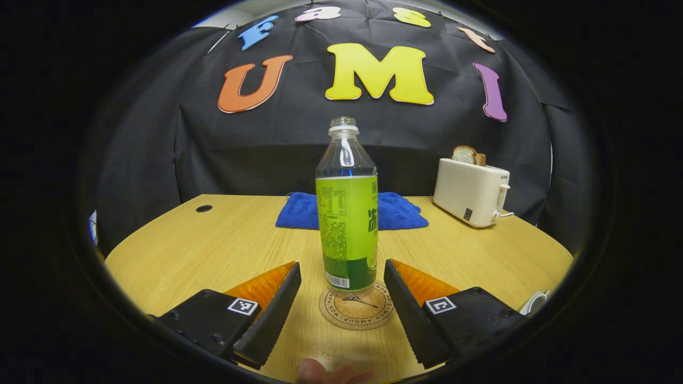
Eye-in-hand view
Query: Going by depth from the camera, is the point at (364, 196) the nearer one relative to the point at (249, 298)?
A) Yes
B) No
Result: B
Query: the point at (406, 192) further than 20 centimeters from cam
A) Yes
B) No
Result: A
Query: From the camera, how far is the point at (272, 281)?
A) 5 centimeters
B) 11 centimeters
C) 21 centimeters
D) 41 centimeters
Result: B
Query: Next: depth of the point at (407, 184) minus depth of the point at (264, 315).
A) 61 centimeters
B) 41 centimeters
Result: B
Query: Estimate the camera's range to the point at (330, 67).
A) 19 centimeters
B) 36 centimeters
Result: B
Query: I need the actual distance from the point at (272, 281) to the point at (264, 315), not the on-screen one.
A) 7 centimeters
B) 4 centimeters
Result: B
